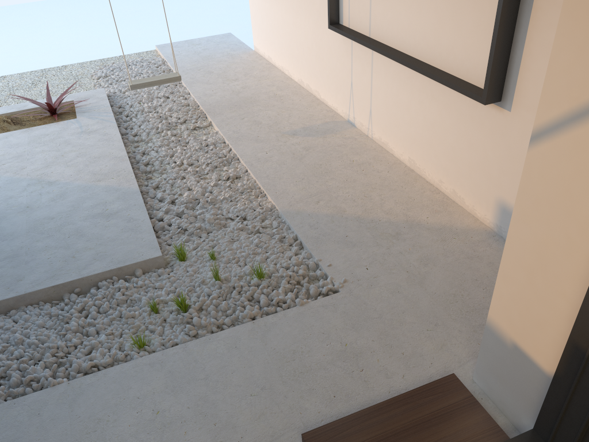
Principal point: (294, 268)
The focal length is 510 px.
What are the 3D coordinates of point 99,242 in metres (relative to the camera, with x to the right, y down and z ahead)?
(-1.22, -0.17, 3.17)

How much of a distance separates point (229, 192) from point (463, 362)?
2.15 m

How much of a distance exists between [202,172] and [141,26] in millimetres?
8562

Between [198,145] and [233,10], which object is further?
[233,10]

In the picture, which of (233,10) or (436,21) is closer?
(436,21)

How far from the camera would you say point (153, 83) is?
456cm

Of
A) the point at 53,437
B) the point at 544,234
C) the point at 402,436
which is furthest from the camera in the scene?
the point at 53,437

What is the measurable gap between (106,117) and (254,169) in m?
1.84

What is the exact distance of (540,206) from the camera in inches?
62.1

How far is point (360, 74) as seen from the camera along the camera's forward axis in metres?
4.07

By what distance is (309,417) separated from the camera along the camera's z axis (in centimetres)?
214

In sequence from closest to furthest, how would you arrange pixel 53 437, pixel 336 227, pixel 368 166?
pixel 53 437 → pixel 336 227 → pixel 368 166

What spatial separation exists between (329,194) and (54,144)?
2.52 metres

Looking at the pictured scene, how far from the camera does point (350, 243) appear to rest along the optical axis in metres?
3.09

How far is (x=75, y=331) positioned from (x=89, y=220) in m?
1.00

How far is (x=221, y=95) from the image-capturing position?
207 inches

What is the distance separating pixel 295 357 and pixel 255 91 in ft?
12.1

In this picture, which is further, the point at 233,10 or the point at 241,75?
the point at 233,10

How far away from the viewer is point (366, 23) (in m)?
3.74

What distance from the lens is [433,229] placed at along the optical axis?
3150 millimetres

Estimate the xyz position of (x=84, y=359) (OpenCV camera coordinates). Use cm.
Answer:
(-104, 45, 252)

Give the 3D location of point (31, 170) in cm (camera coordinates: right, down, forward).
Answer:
(-209, -78, 403)

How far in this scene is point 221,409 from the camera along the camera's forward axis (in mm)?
2202
